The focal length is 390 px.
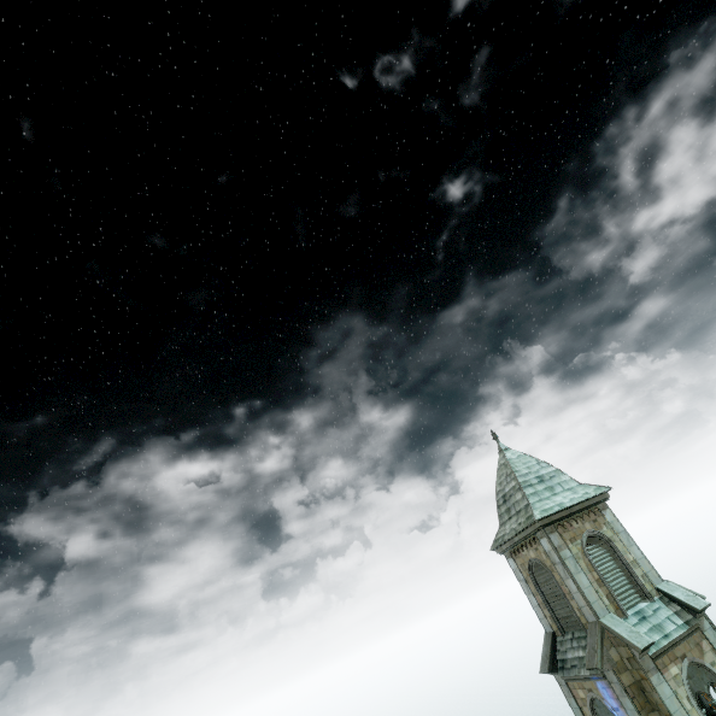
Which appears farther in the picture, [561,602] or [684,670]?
[561,602]

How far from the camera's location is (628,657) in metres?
16.5

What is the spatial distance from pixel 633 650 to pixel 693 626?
12.4 feet

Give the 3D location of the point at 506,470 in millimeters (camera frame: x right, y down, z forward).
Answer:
(9759, 7695, 24432)

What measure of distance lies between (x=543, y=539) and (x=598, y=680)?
20.0 feet

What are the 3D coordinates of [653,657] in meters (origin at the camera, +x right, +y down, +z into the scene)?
(13.08, 13.43, 16.20)

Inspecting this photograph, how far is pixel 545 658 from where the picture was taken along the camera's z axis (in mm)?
20144

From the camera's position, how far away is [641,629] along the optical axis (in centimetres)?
1723

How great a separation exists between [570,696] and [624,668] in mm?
4475

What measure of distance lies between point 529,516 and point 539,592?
4588mm

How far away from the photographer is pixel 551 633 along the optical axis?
815 inches

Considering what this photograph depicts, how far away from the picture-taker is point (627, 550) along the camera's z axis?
2017cm

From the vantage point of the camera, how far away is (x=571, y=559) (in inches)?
766

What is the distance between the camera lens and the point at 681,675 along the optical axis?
1602 cm

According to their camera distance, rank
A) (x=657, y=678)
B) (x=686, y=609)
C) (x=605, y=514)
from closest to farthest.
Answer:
(x=657, y=678), (x=686, y=609), (x=605, y=514)

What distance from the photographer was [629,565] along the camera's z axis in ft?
64.1

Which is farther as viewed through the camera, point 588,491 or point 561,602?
point 588,491

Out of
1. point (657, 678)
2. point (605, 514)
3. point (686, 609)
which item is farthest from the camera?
point (605, 514)

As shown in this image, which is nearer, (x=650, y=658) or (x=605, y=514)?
(x=650, y=658)

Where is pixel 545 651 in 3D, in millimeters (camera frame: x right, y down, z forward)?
(10395, 16446, 20440)

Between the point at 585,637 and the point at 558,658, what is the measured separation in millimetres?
2629

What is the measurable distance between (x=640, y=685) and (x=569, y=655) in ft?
11.5

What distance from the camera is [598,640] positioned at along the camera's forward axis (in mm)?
17092
